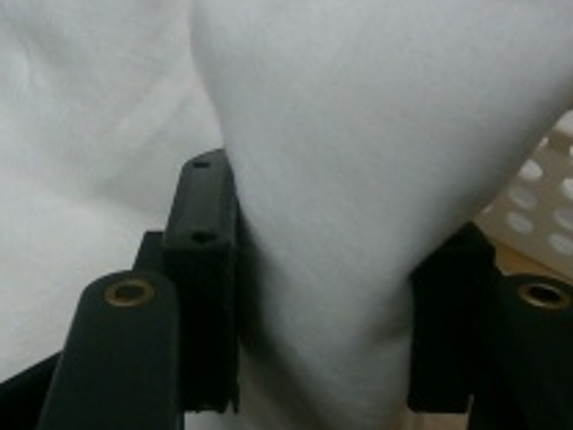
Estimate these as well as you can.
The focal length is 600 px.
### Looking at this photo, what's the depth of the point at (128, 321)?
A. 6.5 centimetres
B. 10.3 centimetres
A

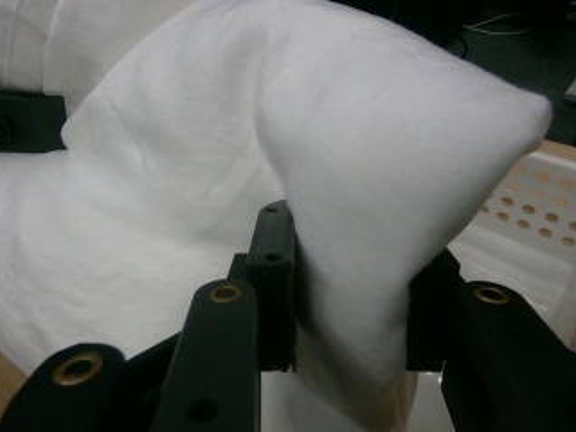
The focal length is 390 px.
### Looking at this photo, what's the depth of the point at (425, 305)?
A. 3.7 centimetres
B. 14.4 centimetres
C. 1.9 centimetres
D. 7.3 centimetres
D

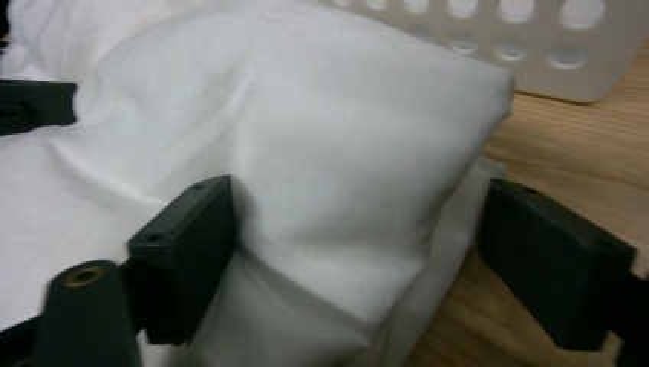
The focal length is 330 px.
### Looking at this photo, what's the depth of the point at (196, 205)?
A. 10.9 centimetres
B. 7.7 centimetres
B

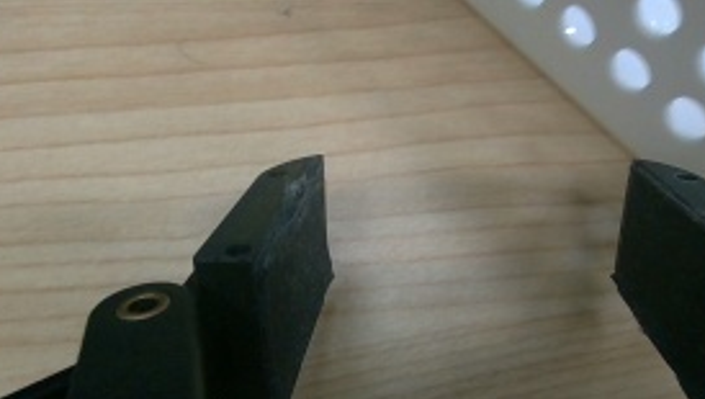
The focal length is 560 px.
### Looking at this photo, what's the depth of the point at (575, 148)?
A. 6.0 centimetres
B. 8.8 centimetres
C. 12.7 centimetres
C

